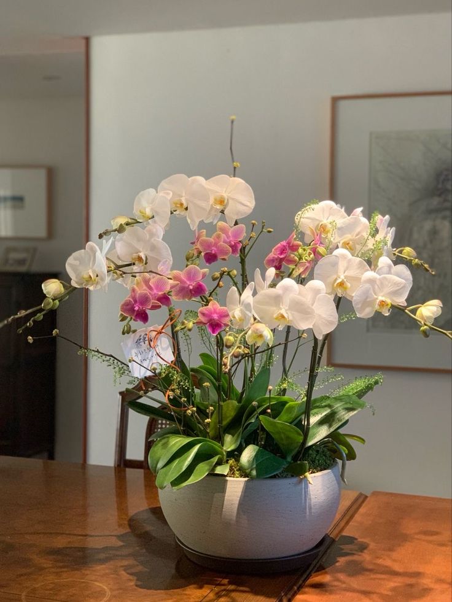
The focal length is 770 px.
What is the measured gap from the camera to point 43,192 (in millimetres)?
5078

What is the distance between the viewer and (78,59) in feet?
13.2

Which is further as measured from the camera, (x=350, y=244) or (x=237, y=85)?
(x=237, y=85)

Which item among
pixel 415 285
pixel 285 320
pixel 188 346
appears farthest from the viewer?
pixel 415 285

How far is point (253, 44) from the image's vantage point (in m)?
3.46

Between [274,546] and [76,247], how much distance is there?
13.2 ft

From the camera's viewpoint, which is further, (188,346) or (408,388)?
(408,388)

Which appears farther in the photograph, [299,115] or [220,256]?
[299,115]

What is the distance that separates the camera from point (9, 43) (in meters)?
3.78

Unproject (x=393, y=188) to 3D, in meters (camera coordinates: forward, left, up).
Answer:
(3.32, -0.73, 0.49)

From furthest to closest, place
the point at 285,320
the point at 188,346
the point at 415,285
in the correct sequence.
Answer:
1. the point at 415,285
2. the point at 188,346
3. the point at 285,320

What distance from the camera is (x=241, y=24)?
344cm

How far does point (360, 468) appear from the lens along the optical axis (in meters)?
3.43

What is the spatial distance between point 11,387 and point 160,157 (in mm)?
1958

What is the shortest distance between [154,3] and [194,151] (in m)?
0.70

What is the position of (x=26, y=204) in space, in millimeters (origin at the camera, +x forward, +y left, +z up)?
(5102, 1332, 647)

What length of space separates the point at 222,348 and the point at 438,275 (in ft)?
7.28

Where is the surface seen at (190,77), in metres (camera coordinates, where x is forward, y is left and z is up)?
(3.55, 0.17, 1.04)

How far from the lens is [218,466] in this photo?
4.14ft

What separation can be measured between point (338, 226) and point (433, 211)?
2.12m

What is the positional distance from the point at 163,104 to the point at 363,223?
250 cm

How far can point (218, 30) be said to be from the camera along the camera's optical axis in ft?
11.5

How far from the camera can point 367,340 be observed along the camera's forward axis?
3.38 metres
